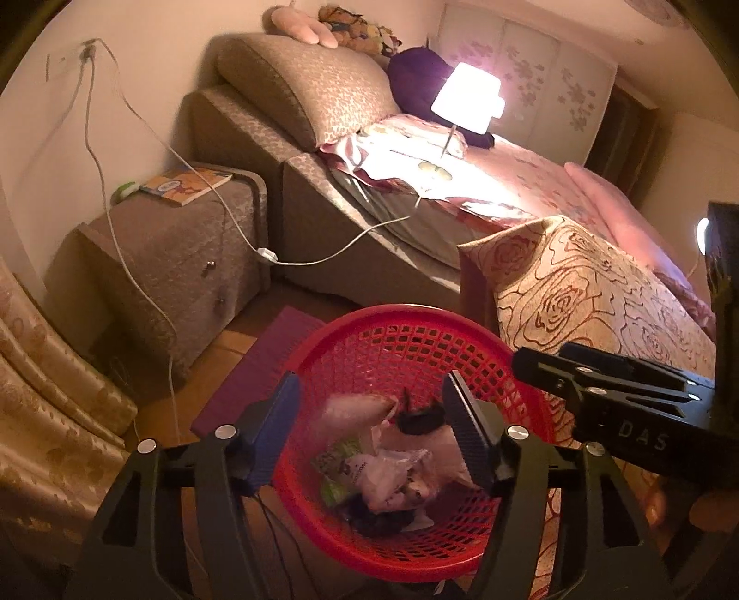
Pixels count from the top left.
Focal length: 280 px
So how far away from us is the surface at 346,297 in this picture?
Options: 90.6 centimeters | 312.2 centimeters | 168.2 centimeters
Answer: 90.6 centimeters
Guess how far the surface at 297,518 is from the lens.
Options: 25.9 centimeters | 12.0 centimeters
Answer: 12.0 centimeters
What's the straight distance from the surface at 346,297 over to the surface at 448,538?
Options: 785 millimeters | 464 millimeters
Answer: 785 millimeters
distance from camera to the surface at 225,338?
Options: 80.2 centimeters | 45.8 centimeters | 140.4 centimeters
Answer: 80.2 centimeters
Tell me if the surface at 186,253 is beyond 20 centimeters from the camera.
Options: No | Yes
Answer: Yes
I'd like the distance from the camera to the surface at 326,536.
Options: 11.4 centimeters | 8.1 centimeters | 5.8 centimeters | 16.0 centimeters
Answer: 11.4 centimeters
